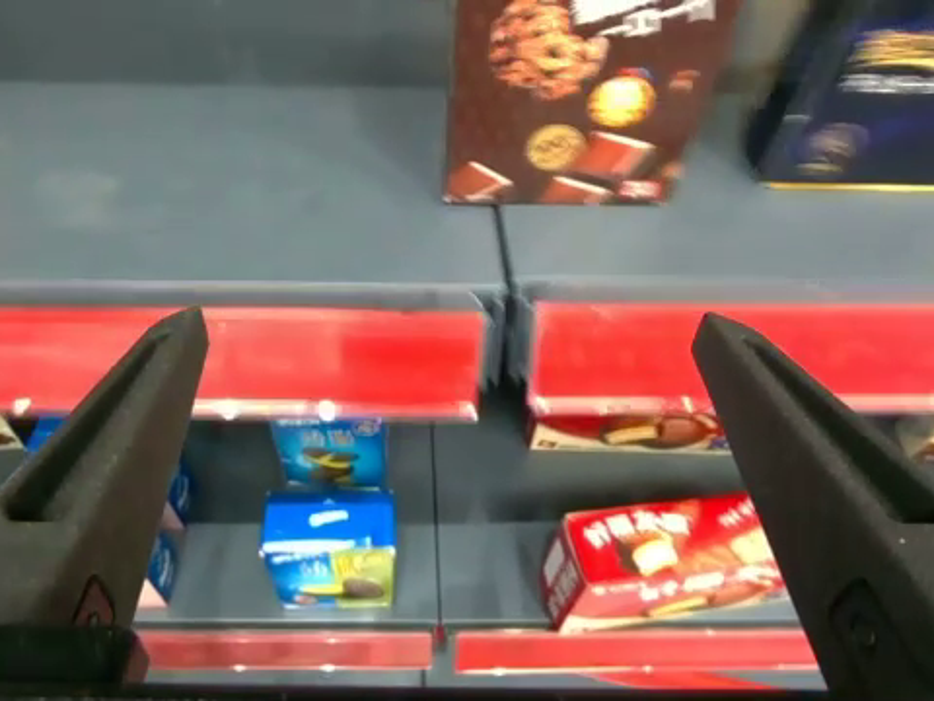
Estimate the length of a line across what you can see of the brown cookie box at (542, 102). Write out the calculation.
Real size ≈ 9.1 cm
Edges: (448, 102), (707, 102)
Size in pixels = 707 − 448 = 259 px
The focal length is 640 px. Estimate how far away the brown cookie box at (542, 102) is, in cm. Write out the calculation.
Distance from the camera = focal length × real size / size in pixels = 640 × 9.1 / 259 = 22.5 cm
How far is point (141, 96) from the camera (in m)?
0.306
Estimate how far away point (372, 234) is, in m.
0.247
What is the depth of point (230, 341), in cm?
22.6
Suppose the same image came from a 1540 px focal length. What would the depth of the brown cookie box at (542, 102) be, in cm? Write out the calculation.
Distance from the camera = focal length × real size / size in pixels = 1540 × 9.1 / 259 = 54.1 cm
